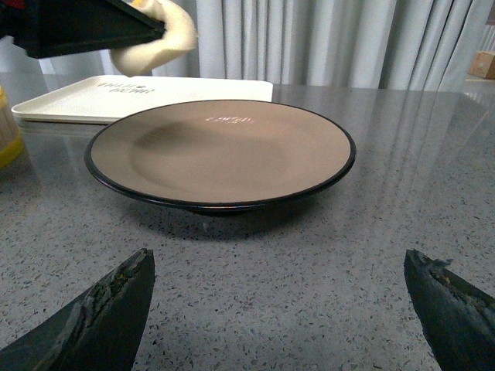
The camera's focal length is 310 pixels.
Question: Would a 10 in advance of the TCP along its approach vector fall short of the cream-white bun? Answer in JSON.
Answer: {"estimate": false}

Question: I'm aiming for the cream-white bun: left or right from here? Answer in JSON.
Answer: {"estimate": "left"}

